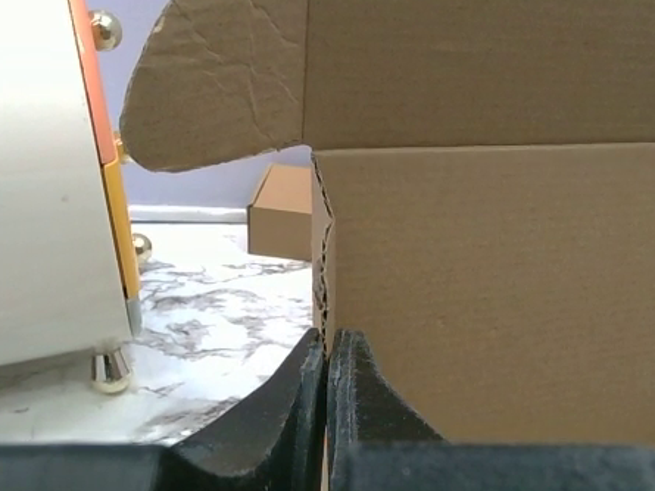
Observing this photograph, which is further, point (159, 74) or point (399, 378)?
point (399, 378)

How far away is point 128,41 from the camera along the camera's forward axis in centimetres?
52.0

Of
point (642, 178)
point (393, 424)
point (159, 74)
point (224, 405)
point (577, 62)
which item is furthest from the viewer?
point (224, 405)

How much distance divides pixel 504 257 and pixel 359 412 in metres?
0.109

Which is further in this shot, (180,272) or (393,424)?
(180,272)

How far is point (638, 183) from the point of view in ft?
0.598

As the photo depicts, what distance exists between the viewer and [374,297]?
0.175m

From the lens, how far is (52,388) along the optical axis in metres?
0.384

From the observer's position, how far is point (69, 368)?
402mm

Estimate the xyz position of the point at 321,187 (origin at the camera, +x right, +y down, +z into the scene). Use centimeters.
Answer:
(-0.1, -1.6, 15.8)

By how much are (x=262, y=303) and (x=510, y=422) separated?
0.298 meters

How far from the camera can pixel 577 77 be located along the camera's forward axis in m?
0.160

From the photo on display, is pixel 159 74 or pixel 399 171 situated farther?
pixel 399 171

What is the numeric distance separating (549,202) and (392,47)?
0.237 ft

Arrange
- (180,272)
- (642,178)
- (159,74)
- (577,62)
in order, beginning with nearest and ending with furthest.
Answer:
(159,74)
(577,62)
(642,178)
(180,272)

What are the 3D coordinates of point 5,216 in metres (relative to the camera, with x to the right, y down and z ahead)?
(-0.144, -0.013, 0.266)

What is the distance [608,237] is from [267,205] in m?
0.360

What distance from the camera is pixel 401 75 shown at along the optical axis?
14.9cm

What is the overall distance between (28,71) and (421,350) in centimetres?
20.6

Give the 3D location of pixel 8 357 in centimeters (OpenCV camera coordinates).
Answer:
(-17.8, 6.3, 32.8)

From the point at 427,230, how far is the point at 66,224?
185mm

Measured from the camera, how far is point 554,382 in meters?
0.206

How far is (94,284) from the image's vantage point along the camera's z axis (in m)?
0.302
